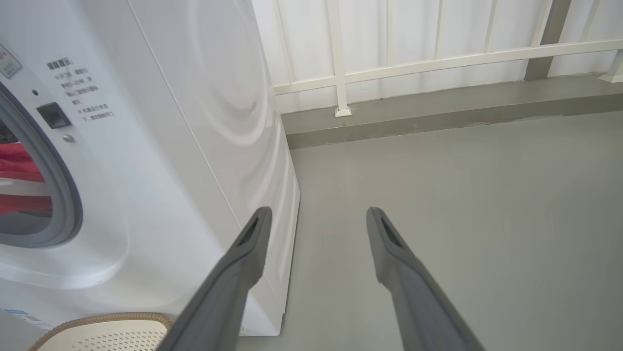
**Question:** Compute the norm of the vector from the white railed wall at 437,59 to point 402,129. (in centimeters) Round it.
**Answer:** 32 cm

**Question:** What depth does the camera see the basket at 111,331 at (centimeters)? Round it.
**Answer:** 41 cm

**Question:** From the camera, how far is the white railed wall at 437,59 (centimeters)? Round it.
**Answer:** 96 cm

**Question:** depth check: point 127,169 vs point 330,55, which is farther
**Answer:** point 330,55

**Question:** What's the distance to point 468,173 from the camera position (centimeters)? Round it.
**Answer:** 73 cm

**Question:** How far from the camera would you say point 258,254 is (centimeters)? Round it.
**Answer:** 8 cm

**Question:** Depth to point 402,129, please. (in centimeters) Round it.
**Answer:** 98 cm

